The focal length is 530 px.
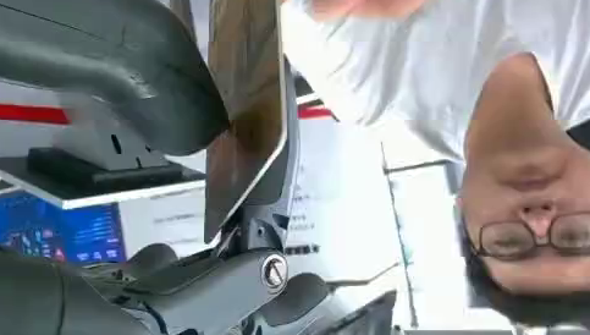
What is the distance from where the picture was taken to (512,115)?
70.1 centimetres

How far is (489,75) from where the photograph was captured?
2.399 feet

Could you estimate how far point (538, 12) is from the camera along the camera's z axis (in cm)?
75.6

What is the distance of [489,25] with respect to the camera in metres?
0.736
